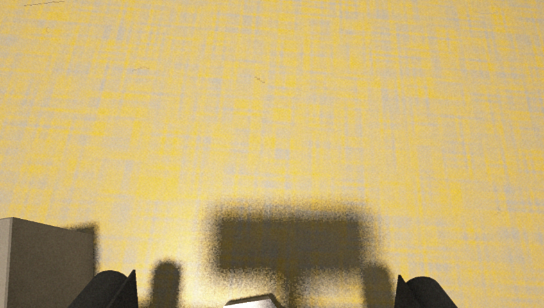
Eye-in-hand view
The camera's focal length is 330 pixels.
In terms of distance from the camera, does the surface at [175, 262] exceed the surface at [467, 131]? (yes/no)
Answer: No
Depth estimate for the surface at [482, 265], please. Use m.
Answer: Approximately 0.161 metres
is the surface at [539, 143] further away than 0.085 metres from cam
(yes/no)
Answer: Yes
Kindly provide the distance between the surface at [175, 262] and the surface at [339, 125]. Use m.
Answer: Approximately 0.107 metres
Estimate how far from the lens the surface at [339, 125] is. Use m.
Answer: Approximately 0.181 metres
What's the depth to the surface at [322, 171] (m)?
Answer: Approximately 0.172 metres
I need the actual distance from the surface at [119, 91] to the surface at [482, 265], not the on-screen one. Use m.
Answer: Approximately 0.203 metres
